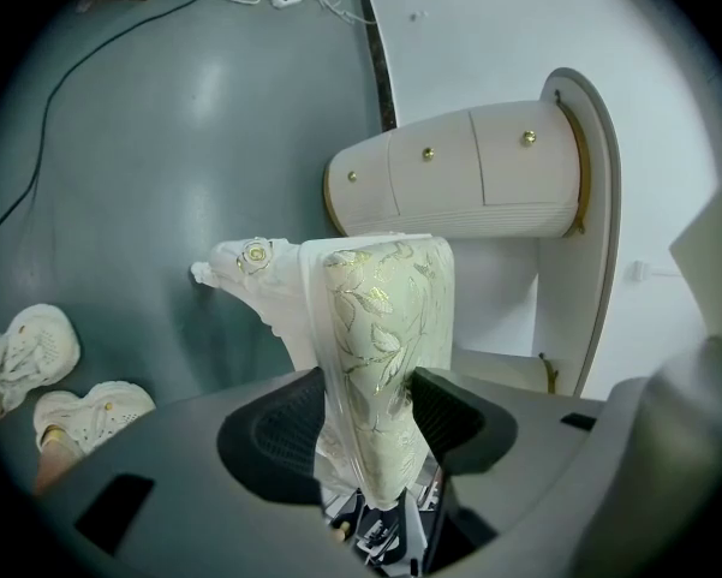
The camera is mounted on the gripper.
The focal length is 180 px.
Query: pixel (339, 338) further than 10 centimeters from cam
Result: No.
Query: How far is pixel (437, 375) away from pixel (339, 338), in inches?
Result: roughly 2.0 inches
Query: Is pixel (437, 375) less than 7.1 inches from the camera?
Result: Yes.
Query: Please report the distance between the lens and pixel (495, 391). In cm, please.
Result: Its depth is about 5.5 centimeters.
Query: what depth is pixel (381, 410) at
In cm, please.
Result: That's 8.7 centimeters.
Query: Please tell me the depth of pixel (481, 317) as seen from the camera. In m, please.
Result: Its depth is about 0.645 meters.
